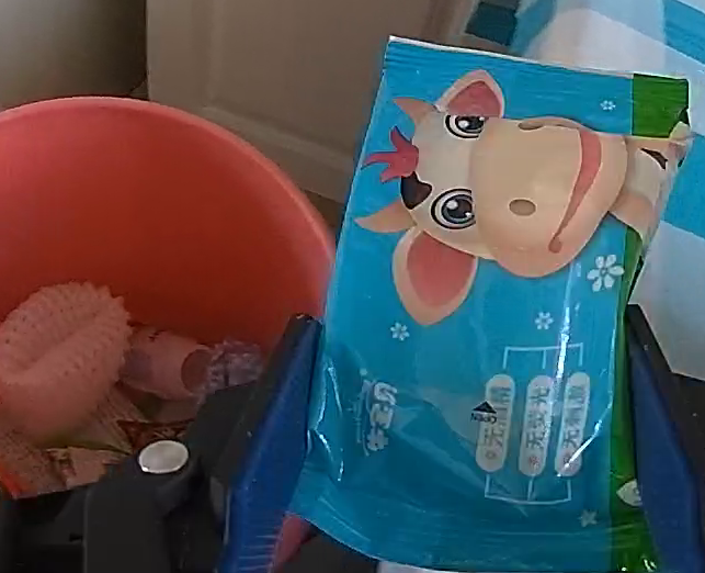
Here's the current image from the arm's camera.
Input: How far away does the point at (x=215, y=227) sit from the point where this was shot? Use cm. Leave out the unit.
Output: 32.3
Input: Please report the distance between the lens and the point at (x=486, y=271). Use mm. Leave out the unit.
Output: 118
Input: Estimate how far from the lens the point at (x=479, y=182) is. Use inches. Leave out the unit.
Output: 5.2
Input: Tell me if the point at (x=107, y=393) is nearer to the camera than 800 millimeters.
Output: Yes
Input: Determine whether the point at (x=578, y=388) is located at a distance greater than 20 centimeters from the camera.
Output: No
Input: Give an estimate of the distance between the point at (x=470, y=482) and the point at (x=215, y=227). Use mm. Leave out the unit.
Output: 239
